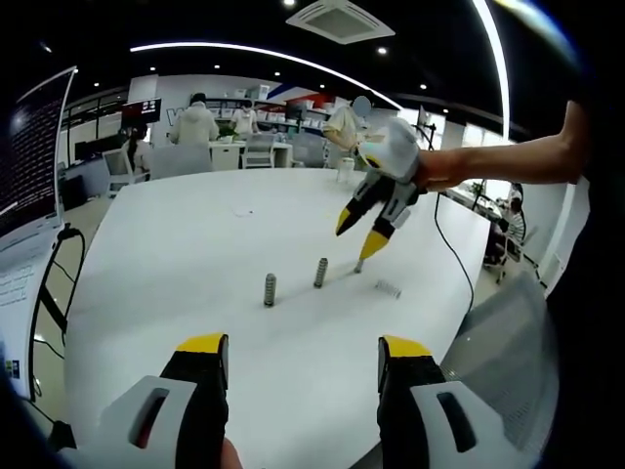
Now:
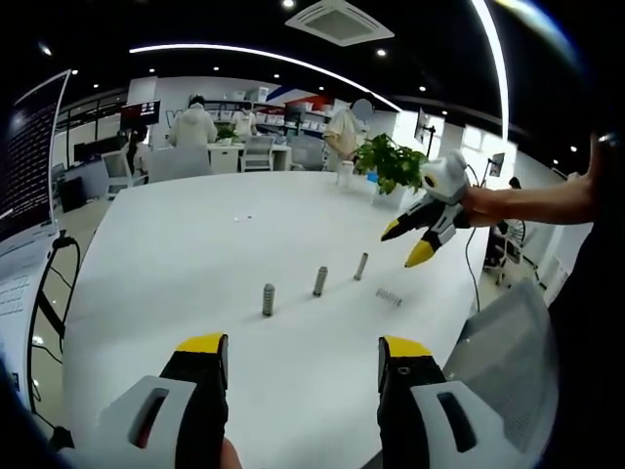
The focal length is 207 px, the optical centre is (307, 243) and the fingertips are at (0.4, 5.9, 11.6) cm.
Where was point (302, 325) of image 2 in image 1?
[303, 316]
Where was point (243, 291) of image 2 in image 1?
[244, 283]
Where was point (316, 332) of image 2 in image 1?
[317, 323]
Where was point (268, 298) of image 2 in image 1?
[269, 288]
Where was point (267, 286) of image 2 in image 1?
[268, 276]
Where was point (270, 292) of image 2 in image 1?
[272, 282]
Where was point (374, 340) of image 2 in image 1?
[374, 340]
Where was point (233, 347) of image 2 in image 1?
[234, 344]
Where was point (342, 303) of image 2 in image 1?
[342, 295]
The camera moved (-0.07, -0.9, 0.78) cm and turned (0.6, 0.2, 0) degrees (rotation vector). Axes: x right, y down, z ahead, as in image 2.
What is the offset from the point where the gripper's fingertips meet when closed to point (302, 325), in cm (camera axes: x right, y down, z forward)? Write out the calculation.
Match in image 1: (303, 316)
Lens distortion: small
Without the rotation = (303, 316) rotated by (-0.6, -0.2, 0) degrees = (302, 318)
Parallax in y = 318 − 325 = -7 px, too small to triangulate
Estimated depth ≈ 29.0 cm
Right of the camera ≈ -0.7 cm
Down from the camera ≈ 12.2 cm
Offset = (right, down, depth) − fingertips = (-0.7, 12.2, 29.0) − (0.4, 5.9, 11.6) = (-1.1, 6.3, 17.4) cm
Between the fingers? no
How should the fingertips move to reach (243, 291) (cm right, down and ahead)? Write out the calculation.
Match in image 1: (244, 283)
Lens distortion: small
Without the rotation = (244, 283) rotated by (-0.6, -0.2, 0) degrees = (243, 285)
Parallax in y = 285 − 291 = -6 px, too small to triangulate
Estimated depth ≈ 33.1 cm
Right of the camera ≈ -10.7 cm
Down from the camera ≈ 8.1 cm
Offset = (right, down, depth) − fingertips = (-10.7, 8.1, 33.1) − (0.4, 5.9, 11.6) = (-11.1, 2.2, 21.5) cm
Between the fingers? no
